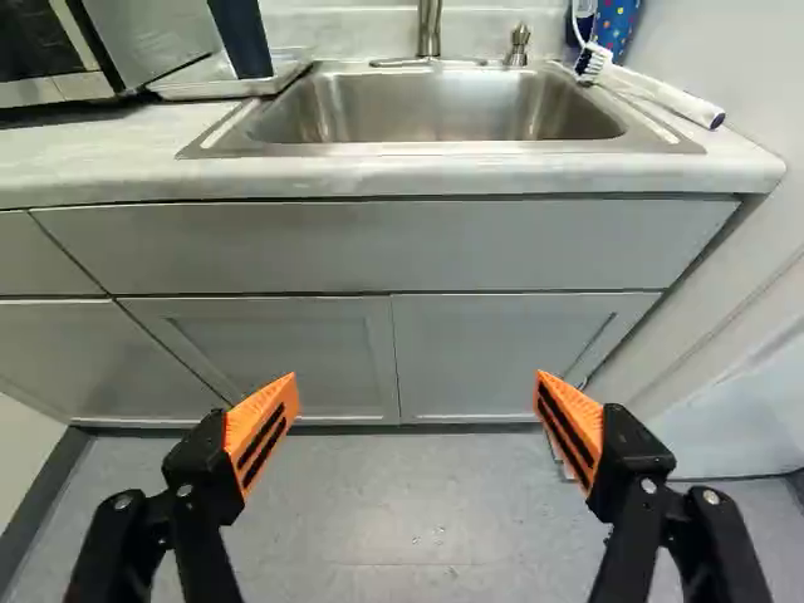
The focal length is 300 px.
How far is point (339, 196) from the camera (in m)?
0.353
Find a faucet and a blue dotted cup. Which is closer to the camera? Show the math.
Faucet: pixel (429, 47), depth ≈ 60.6 cm
Blue dotted cup: pixel (616, 19), depth ≈ 53.6 cm
Comparison: 53.6 < 60.6
Closer to the camera: blue dotted cup
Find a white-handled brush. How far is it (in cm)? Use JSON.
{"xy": [596, 68], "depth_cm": 50.2}
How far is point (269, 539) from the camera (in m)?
0.767
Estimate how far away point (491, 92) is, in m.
0.635
